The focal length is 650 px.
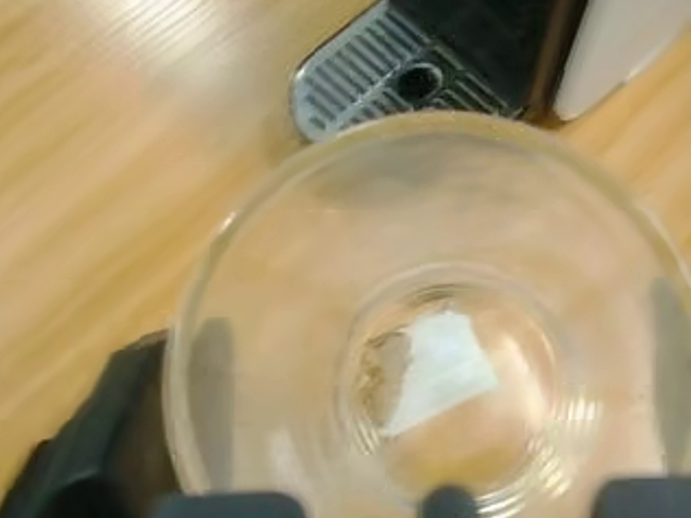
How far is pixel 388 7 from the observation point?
0.303 meters

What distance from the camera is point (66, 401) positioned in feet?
0.875

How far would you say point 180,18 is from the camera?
0.341m

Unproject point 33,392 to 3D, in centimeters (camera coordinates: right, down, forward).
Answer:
(-12.2, 5.3, 26.9)

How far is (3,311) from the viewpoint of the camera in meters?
0.285

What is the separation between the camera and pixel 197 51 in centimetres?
33.3

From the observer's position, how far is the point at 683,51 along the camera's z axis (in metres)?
0.317

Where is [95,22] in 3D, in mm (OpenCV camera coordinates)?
(-115, -108, 343)

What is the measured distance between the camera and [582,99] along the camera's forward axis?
28.6cm

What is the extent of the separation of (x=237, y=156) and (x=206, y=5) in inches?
3.33

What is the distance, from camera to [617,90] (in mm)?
310
